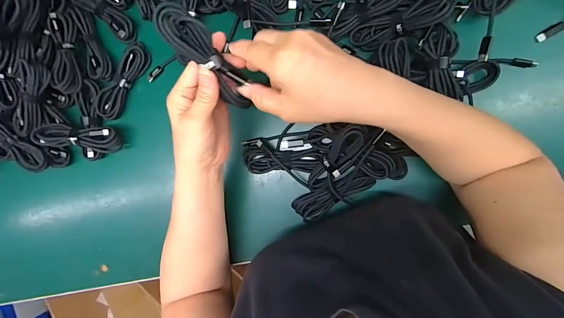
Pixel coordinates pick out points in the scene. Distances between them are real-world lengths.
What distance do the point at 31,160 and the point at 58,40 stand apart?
177 mm

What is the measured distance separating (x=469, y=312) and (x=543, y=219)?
10.8cm

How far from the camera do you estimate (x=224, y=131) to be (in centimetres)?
34.5

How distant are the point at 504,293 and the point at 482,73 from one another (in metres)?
0.277

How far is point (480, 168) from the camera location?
0.957ft

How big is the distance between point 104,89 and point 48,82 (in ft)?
0.216

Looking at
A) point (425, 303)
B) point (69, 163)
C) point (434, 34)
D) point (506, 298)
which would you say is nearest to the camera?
point (506, 298)

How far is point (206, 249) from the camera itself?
0.372 meters

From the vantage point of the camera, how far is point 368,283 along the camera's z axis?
258 millimetres

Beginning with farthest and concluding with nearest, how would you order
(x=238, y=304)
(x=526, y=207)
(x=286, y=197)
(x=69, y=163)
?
(x=69, y=163) → (x=286, y=197) → (x=238, y=304) → (x=526, y=207)

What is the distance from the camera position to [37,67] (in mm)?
420

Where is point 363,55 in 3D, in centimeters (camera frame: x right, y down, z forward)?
(10.4, -13.1, 38.5)

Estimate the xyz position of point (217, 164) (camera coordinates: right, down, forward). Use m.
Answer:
(-0.071, 0.006, 0.336)

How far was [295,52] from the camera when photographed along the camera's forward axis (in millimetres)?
231

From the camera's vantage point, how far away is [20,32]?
0.404 metres

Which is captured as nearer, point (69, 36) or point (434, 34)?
point (434, 34)

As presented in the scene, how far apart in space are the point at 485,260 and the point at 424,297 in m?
0.059

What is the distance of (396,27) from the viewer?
0.339m

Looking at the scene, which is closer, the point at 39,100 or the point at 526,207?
the point at 526,207

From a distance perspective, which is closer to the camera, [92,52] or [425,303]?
[425,303]

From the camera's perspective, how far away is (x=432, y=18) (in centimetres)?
31.4

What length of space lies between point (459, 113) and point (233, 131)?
293mm

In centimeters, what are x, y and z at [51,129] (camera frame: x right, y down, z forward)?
(-32.9, -4.2, 43.5)
